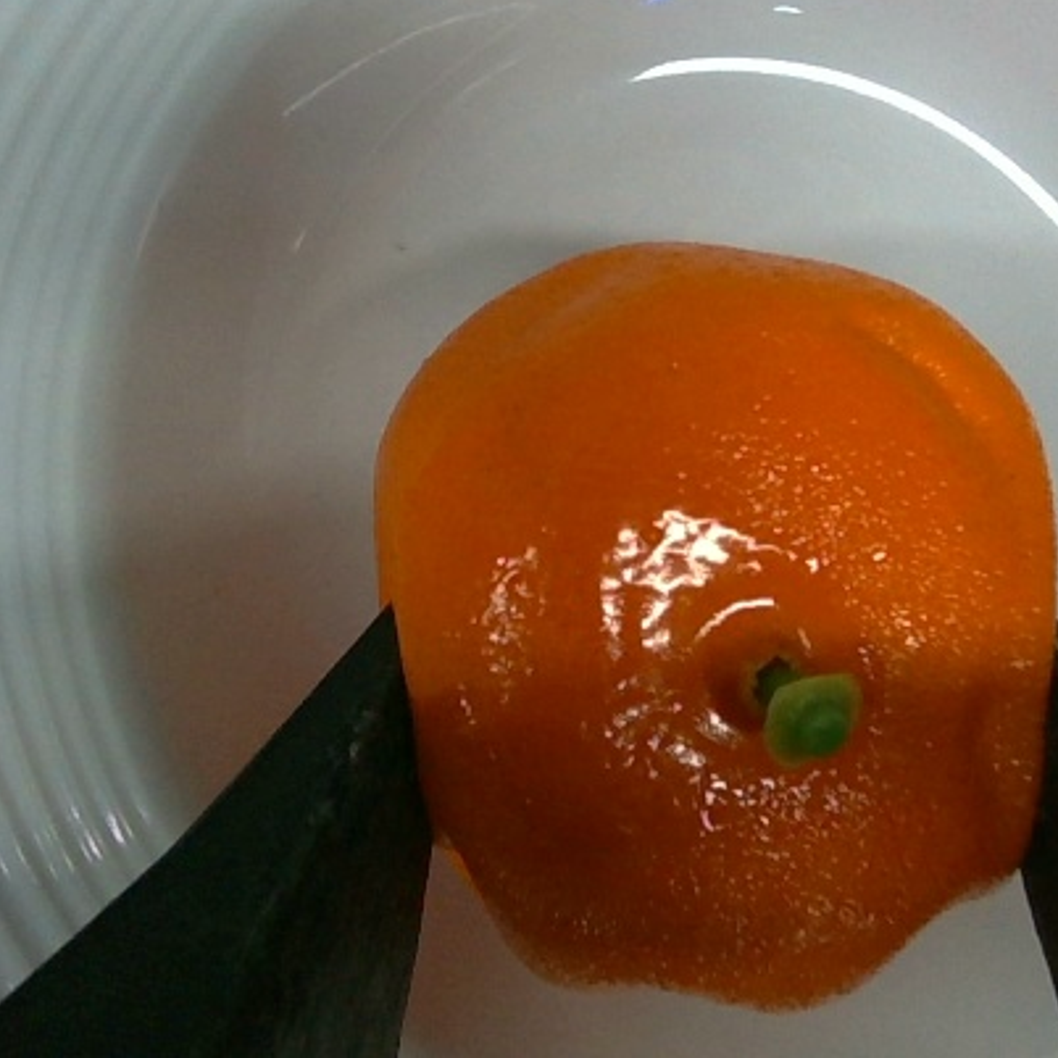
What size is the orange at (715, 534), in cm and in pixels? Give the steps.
Real size ≈ 6.1 cm
Endpoints: (715, 248), (715, 996)
Apparent size = 996 − 248 = 748 px
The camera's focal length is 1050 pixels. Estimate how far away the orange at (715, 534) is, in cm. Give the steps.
Distance = focal length × real size ÷ apparent size = 1050 × 6.1 ÷ 748 = 8.6 cm
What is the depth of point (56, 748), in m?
0.103
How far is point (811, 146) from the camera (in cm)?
15.1
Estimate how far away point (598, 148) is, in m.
0.143
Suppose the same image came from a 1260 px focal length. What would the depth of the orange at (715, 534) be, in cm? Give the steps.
Distance = focal length × real size ÷ apparent size = 1260 × 6.1 ÷ 748 = 10.3 cm
